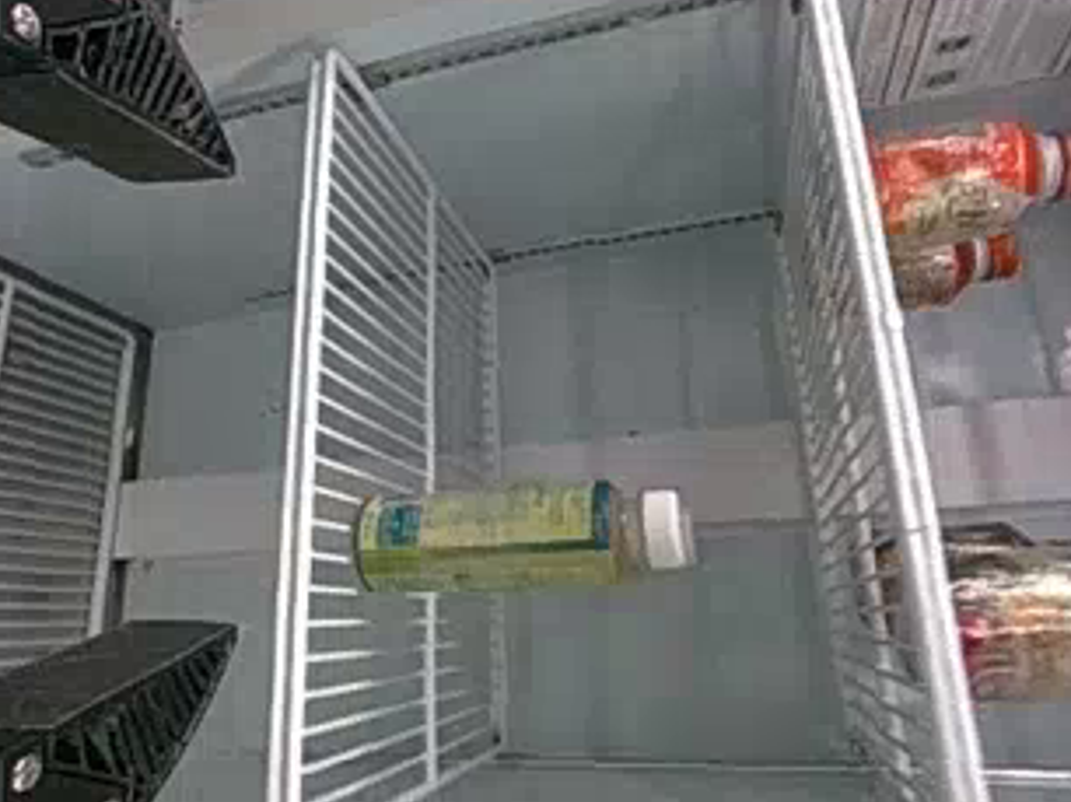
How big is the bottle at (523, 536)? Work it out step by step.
True span ≈ 19.2 cm
Opposite edges: (354, 548), (690, 525)
Span in the image = √((690 − 354)² + (548 − 525)²) = 337 px
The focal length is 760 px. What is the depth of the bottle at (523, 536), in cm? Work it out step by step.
Distance from the camera = focal length × true span ÷ span in the image = 760 × 19.2 ÷ 337 = 43.3 cm
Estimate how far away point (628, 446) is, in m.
0.693
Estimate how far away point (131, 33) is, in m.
0.127
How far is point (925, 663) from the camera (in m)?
0.293
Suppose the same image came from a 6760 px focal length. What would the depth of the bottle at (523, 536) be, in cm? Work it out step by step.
Distance from the camera = focal length × true span ÷ span in the image = 6760 × 19.2 ÷ 337 = 385.1 cm
